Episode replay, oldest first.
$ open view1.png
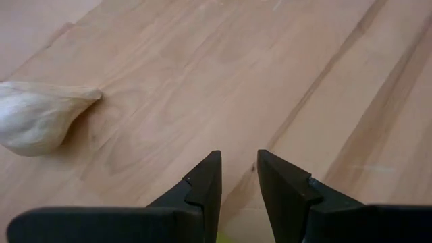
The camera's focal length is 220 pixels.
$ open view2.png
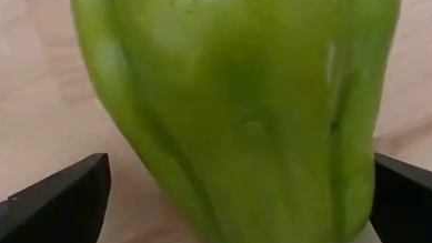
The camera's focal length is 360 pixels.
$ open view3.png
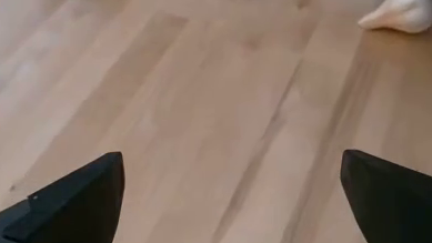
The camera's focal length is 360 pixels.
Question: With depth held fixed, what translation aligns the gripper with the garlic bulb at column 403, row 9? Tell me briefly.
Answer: I'd say 7.3 in to the right and 1.1 in up.

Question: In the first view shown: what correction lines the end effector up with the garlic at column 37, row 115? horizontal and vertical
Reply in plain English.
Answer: 4.6 in to the left and 0.6 in up to line up with the garlic at column 37, row 115.

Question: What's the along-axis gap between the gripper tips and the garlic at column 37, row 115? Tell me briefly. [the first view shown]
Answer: The garlic at column 37, row 115: 1.0 in.

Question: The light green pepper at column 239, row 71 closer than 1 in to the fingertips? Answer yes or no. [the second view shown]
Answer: No

